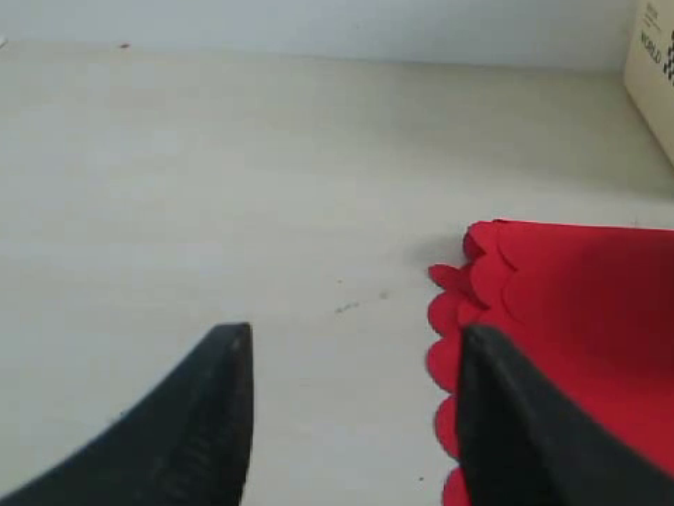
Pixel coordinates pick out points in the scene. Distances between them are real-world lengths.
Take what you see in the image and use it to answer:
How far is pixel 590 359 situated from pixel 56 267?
284mm

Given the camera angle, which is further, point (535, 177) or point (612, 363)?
point (535, 177)

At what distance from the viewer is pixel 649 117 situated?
1.697 feet

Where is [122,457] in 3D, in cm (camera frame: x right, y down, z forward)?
(-2.3, 2.2, 7.8)

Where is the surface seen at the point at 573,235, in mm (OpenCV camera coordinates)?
(139, -10, 405)

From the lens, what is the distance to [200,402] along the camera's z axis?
0.090m

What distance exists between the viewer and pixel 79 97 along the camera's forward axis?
55.5 cm

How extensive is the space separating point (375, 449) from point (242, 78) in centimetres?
38.3

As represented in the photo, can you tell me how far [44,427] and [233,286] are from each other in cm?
11.4

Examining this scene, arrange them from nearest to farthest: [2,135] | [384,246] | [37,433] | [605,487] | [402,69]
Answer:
[605,487] < [37,433] < [384,246] < [2,135] < [402,69]

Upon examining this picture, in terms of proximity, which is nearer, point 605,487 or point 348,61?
point 605,487

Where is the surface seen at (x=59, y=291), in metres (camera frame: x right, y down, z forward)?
(-0.147, 0.020, 0.376)

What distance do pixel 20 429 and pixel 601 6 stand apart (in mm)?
535

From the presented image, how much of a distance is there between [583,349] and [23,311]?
280mm

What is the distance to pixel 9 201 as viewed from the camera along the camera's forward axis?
439mm

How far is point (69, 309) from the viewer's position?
365 mm

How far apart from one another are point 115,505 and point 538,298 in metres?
0.319

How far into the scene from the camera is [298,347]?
0.345m

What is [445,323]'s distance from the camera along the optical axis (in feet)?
1.168

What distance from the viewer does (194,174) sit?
0.468 metres

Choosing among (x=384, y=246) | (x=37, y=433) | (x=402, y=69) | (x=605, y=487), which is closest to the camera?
(x=605, y=487)

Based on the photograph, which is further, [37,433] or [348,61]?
[348,61]

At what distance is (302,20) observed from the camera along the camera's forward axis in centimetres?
61.0
